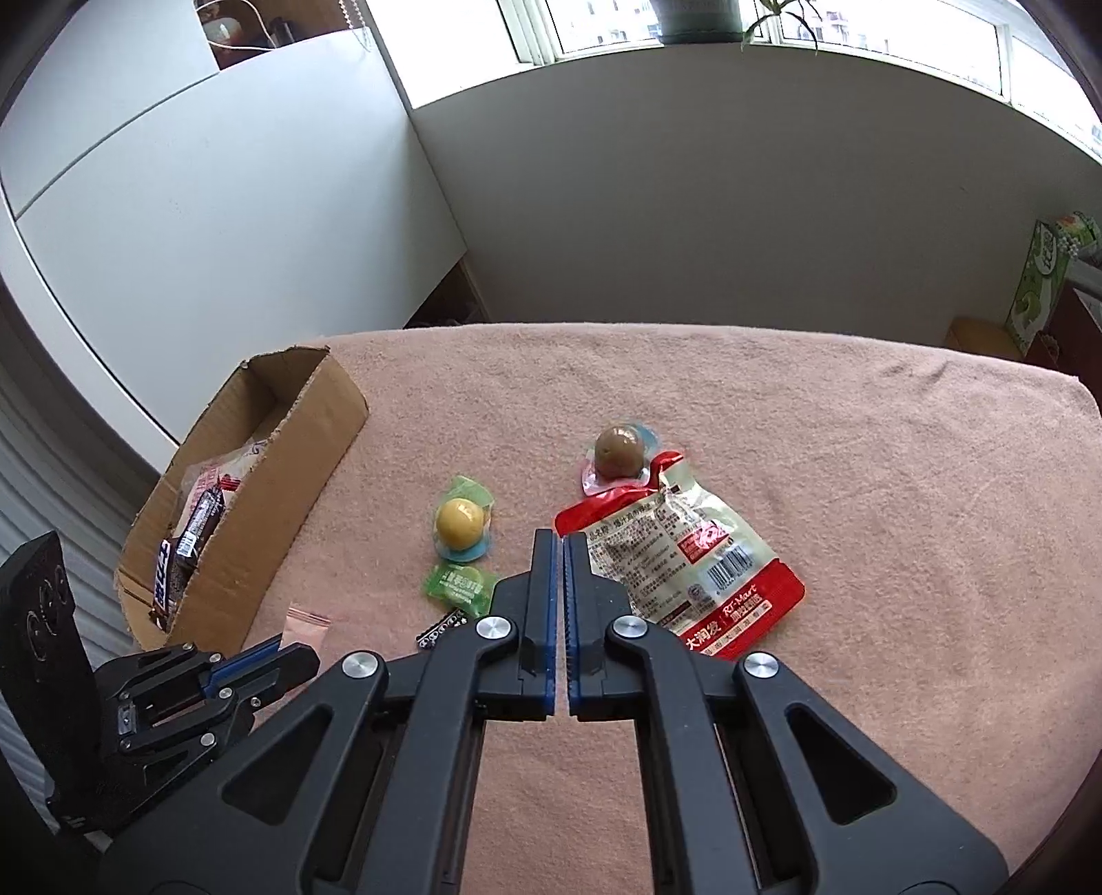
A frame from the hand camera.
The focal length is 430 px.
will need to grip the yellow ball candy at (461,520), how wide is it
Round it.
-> 1 inch
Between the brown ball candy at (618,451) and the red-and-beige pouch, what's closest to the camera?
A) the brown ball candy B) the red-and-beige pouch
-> B)
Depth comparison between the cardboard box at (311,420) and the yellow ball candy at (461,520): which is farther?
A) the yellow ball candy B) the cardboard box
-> B)
